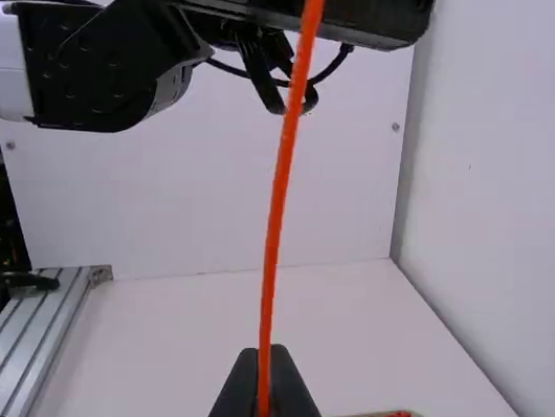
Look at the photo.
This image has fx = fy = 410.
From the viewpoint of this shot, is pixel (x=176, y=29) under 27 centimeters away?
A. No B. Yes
B
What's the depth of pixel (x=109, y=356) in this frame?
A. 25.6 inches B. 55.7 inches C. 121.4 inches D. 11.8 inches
A
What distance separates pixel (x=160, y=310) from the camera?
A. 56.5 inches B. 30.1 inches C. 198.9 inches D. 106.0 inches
B
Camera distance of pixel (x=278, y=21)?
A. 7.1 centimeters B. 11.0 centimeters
B
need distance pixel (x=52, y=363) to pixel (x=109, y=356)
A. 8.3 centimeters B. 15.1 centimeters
A
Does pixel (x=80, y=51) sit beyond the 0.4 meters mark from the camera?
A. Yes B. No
B
